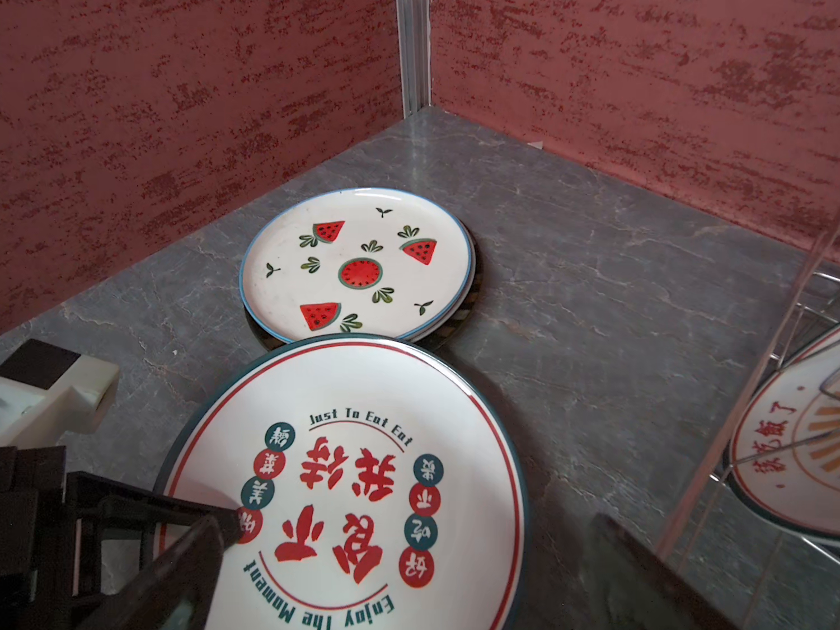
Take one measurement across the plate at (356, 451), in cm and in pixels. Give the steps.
True size ≈ 17.7 cm
Edges: (204, 502), (524, 502)
Size in the image = 524 - 204 = 320 px
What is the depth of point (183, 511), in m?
0.192
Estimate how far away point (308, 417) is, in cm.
24.6
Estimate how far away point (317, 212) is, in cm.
39.8
